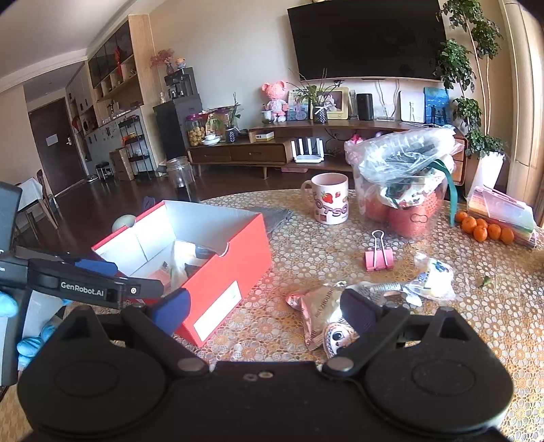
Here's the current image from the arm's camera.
Query: The spot at pixel (250, 83) vs the spot at pixel (278, 318): is the first one nearer the camera? Answer yes or no.
Result: No.
Query: The spot at pixel (405, 271) vs the spot at pixel (452, 276): is the first one nearer the camera? Answer yes or no.
Result: No.
Query: The spot at pixel (261, 57) vs the spot at pixel (123, 41): is the first one nearer the camera? Answer yes or no.
Result: Yes.
Query: Roughly how far is the spot at pixel (386, 216) from the spot at pixel (405, 271) in the actual scene? (in inches) No need to be exact. Number only.
Result: 5
Query: what depth is the spot at pixel (386, 216) at
(in inches) No need to be exact. Number only.
Result: 19
Query: What distance is there between the spot at pixel (452, 276) and the spot at pixel (123, 41)? (in inches) No need to be exact. Number only.
Result: 152
